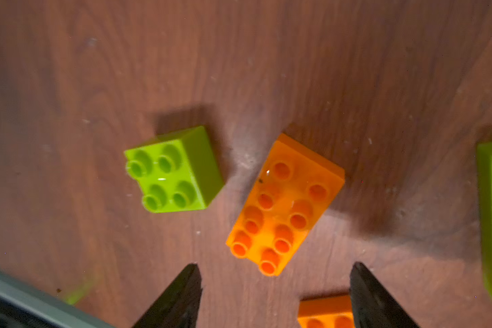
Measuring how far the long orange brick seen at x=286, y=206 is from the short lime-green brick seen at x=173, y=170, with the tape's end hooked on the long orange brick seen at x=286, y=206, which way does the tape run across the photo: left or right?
left
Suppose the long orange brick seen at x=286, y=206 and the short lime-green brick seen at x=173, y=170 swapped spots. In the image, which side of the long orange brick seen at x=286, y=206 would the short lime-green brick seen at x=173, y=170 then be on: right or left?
right
